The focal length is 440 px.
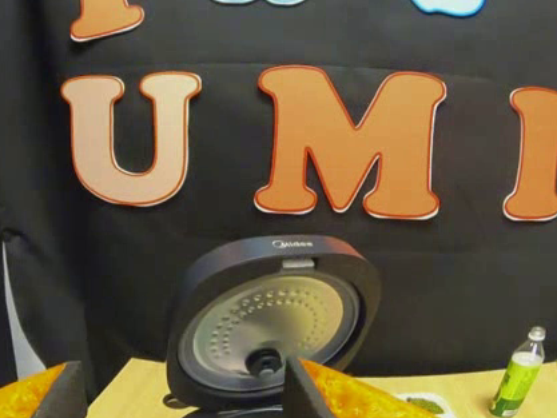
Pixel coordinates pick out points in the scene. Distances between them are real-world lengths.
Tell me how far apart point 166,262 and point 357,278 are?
0.58 m

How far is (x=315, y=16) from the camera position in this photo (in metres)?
0.76

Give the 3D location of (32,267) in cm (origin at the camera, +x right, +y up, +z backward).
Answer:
(-61.0, -18.0, -93.7)

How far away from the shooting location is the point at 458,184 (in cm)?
80.6

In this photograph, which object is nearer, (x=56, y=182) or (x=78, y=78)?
(x=78, y=78)

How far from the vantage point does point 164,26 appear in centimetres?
77.3

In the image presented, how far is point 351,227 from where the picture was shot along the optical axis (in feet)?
2.73

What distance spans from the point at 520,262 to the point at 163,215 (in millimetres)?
790

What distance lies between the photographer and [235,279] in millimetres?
380

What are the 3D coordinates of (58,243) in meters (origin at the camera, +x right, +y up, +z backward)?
(-0.541, -0.106, -0.953)

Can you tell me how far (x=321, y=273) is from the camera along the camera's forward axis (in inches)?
16.07

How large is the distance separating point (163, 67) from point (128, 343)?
0.76m

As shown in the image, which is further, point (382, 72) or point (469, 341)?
point (469, 341)

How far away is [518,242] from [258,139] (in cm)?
61.3

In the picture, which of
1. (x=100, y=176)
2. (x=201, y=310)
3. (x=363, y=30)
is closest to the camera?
(x=201, y=310)

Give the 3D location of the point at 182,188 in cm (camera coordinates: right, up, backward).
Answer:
(-19.4, 4.6, -84.7)

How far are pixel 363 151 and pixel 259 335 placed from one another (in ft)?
1.58

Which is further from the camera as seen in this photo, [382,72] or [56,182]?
[56,182]

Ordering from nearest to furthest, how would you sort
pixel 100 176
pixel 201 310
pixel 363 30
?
1. pixel 201 310
2. pixel 363 30
3. pixel 100 176

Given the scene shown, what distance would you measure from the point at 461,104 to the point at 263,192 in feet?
1.47

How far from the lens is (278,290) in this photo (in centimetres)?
42.2

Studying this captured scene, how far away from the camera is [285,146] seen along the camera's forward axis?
2.637ft

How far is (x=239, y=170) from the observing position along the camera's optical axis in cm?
82.4
